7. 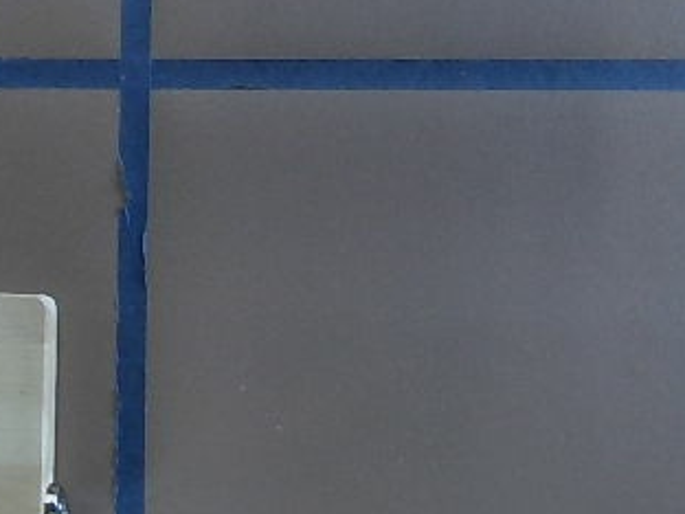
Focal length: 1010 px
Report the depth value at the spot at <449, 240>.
13.7 inches
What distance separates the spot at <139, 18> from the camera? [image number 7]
13.5 inches
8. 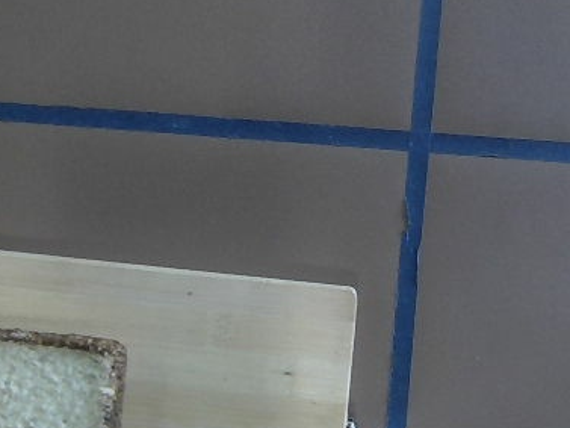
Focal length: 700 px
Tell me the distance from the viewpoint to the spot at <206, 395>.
13.6 inches
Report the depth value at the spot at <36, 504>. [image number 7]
12.6 inches
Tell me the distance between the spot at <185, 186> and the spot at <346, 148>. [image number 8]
3.3 inches
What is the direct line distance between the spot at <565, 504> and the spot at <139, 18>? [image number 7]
8.6 inches
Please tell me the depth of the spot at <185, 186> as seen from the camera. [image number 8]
14.3 inches
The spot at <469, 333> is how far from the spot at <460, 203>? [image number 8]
2.6 inches
